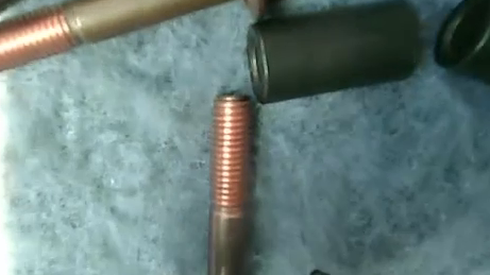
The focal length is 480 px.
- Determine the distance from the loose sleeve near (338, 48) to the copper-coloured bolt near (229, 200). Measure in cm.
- roughly 4.5 centimetres
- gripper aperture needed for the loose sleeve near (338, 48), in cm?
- roughly 1.7 centimetres
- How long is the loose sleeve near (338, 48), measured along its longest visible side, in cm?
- roughly 3.6 centimetres
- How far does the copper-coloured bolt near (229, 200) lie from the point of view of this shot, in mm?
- roughly 124 millimetres
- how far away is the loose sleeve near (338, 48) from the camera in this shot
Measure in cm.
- roughly 10.0 centimetres
